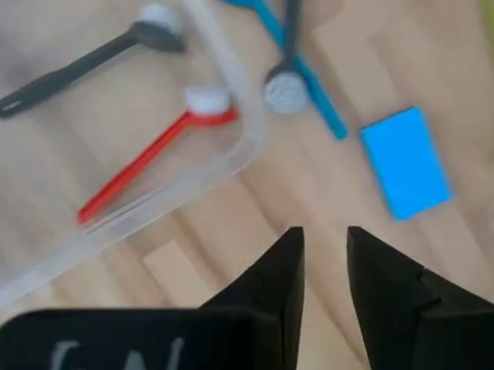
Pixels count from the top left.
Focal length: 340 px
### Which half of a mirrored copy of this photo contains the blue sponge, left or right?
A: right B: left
B

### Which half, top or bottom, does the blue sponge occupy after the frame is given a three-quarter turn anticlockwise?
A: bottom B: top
A

